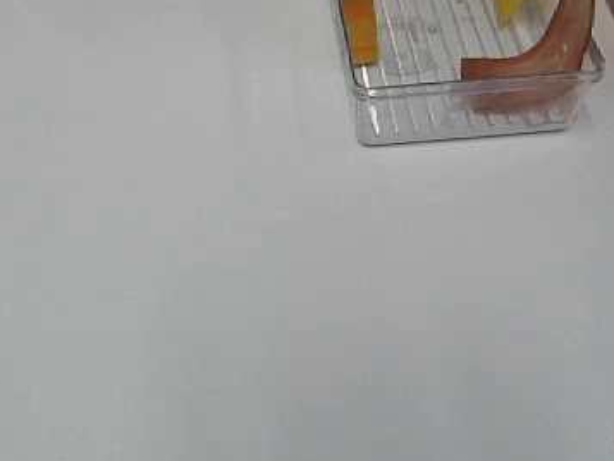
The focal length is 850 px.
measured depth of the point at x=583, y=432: 38 cm
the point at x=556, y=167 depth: 47 cm
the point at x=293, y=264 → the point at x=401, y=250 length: 6 cm
